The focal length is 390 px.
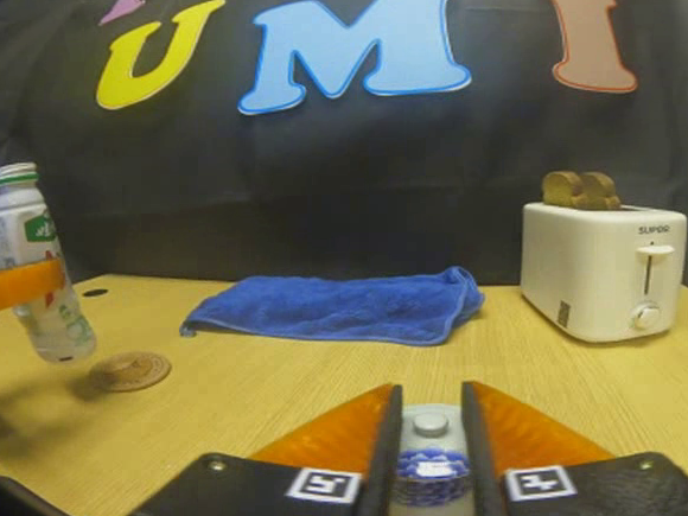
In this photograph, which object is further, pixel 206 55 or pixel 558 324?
pixel 206 55

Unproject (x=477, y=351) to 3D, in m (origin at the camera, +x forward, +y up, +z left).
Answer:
(0.336, -0.105, -0.127)

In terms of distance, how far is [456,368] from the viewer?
0.310m

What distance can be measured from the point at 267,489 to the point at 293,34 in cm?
64.9

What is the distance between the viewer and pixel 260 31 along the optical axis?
523 mm

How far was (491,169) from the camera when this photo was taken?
481mm

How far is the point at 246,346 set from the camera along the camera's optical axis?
393 mm

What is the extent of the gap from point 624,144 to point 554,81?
0.152 m

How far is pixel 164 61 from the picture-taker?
582mm

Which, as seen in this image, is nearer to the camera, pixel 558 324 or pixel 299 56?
pixel 558 324

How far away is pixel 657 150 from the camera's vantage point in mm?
397

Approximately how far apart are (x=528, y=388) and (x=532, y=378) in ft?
0.053

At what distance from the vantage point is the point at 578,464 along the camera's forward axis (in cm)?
6.9

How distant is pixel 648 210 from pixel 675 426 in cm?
26.6

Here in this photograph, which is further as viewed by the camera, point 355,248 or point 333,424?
point 355,248

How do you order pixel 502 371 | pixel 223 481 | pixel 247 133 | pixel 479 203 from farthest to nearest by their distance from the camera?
pixel 247 133 → pixel 479 203 → pixel 502 371 → pixel 223 481

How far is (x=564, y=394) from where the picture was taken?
0.771 feet

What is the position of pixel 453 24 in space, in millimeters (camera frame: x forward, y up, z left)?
(442, 402, -147)

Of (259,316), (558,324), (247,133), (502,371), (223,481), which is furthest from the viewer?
(247,133)

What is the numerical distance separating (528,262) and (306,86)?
17.28 inches

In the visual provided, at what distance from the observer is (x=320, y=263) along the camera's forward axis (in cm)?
59.1

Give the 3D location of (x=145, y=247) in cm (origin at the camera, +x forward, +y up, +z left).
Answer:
(69.9, 2.3, 41.8)

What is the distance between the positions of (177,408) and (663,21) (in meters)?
0.899
